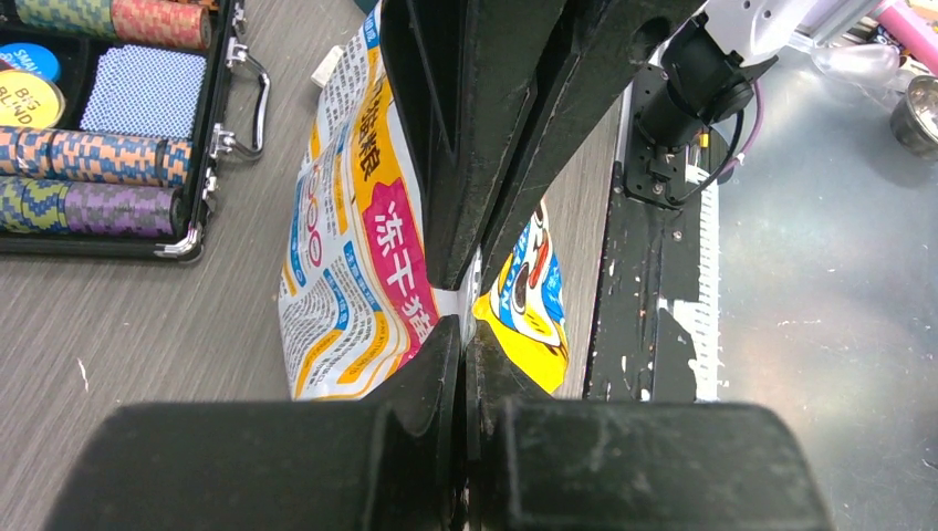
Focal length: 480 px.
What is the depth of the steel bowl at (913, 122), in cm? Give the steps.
Actual size ≈ 10.0 cm
Opposite edges: (914, 79), (914, 153)
Size in pixels = 153 - 79 = 74 px
Distance from the camera = focal length × actual size / size in pixels = 480 × 10.0 / 74 = 64.9 cm
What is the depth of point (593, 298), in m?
0.46
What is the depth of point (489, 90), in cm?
9.4
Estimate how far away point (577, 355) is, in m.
0.43
